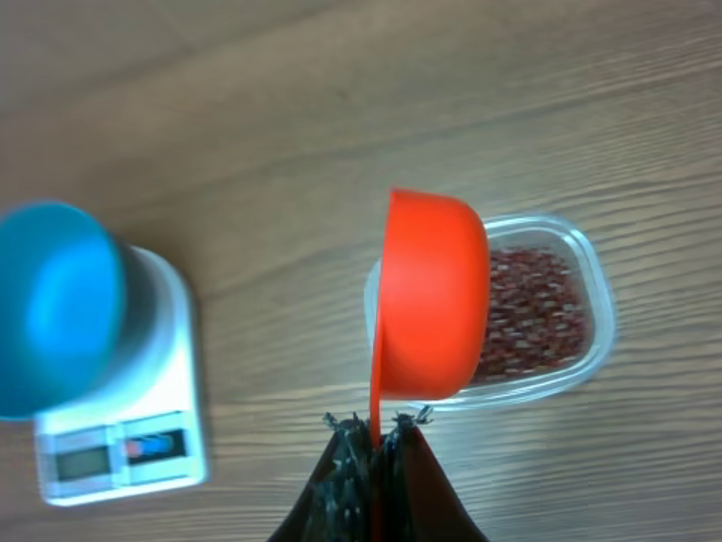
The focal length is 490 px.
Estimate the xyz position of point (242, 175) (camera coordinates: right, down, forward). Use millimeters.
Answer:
(-114, -93, 483)

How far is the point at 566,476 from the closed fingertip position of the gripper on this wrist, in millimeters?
312

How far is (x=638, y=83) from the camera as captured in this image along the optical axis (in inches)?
15.43

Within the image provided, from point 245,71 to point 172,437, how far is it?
1.179 feet

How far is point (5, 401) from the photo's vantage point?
0.393m

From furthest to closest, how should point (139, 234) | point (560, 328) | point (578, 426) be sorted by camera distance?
1. point (139, 234)
2. point (578, 426)
3. point (560, 328)

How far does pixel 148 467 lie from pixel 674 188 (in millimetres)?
489

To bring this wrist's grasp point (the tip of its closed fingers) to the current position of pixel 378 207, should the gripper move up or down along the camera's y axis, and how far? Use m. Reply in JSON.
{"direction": "up", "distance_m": 0.091}

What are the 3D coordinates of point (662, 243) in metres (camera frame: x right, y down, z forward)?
(0.233, -0.021, 0.360)

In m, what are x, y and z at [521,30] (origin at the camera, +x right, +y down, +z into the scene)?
(0.146, -0.218, 0.433)

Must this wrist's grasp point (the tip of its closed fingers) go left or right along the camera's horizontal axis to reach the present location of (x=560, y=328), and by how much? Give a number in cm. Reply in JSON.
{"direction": "right", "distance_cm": 13.2}

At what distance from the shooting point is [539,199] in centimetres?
39.5

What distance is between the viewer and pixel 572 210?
385 mm

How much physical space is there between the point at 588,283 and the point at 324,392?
8.92 inches

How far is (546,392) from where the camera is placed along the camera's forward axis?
301 millimetres

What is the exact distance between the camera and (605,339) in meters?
0.294

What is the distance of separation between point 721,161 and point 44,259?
0.569 meters

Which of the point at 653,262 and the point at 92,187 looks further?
the point at 92,187

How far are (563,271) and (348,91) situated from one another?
266 millimetres

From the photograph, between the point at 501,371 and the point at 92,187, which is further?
the point at 92,187

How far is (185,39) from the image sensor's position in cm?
52.1

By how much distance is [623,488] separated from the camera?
0.334 meters

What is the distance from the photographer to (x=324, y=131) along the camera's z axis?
46.7cm

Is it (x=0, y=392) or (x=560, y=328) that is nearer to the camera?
(x=560, y=328)

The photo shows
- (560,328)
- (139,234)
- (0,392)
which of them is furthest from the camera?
(139,234)

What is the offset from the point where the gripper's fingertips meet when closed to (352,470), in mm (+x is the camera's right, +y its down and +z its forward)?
(-7, -5, -23)

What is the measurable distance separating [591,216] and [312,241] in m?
0.239
